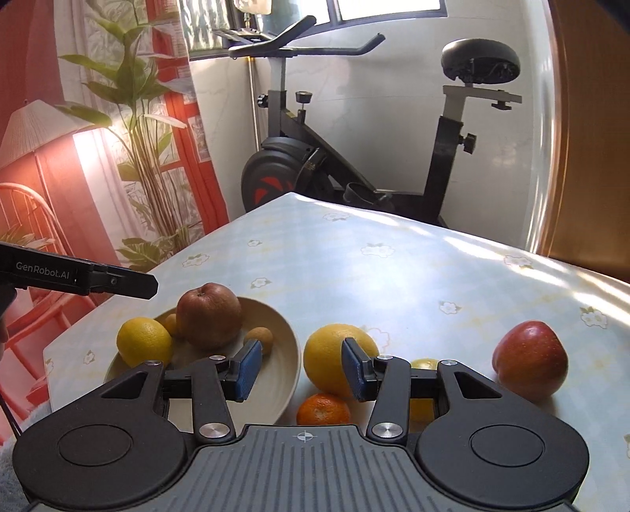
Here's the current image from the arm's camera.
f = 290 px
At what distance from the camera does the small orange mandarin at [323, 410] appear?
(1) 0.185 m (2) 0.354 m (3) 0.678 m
(1)
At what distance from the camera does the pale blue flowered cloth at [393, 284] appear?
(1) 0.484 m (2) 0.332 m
(2)
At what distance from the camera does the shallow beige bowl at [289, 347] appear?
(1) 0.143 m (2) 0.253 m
(2)
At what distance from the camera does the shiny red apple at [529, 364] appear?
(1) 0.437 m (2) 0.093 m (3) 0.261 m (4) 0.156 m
(4)
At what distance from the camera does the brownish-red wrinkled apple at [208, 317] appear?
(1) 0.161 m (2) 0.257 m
(2)
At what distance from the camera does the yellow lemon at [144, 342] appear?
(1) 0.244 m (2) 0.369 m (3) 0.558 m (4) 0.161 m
(1)
